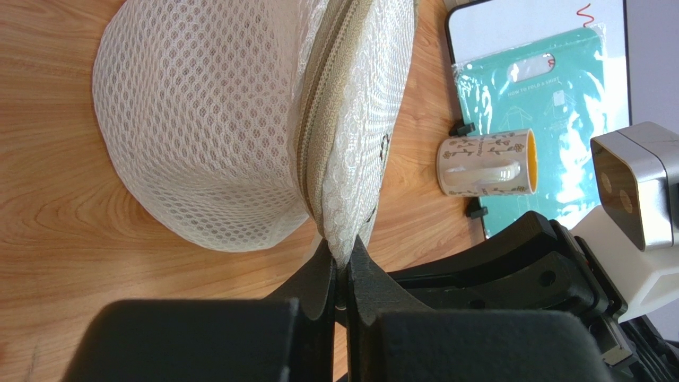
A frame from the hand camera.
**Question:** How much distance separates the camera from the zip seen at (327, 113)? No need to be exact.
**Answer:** Roughly 9 centimetres

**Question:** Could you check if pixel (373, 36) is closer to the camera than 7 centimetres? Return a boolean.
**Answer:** False

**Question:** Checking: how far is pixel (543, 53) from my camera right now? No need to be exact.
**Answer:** Roughly 54 centimetres

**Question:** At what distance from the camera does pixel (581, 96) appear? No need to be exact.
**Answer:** Roughly 56 centimetres

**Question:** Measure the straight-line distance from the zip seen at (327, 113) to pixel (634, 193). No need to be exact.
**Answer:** Roughly 12 centimetres

